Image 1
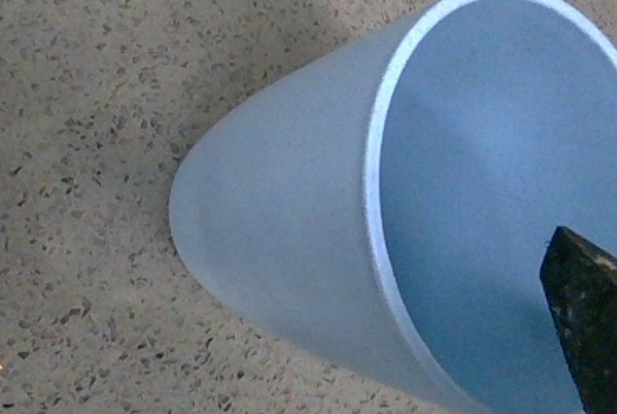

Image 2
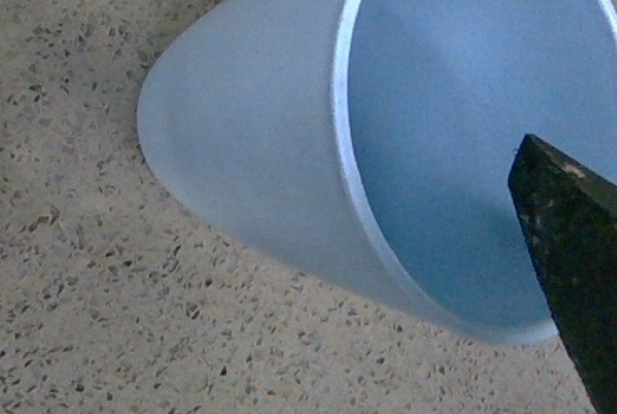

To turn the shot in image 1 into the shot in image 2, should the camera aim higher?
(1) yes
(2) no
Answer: (2) no
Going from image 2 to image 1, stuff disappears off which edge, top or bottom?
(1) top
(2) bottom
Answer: (2) bottom
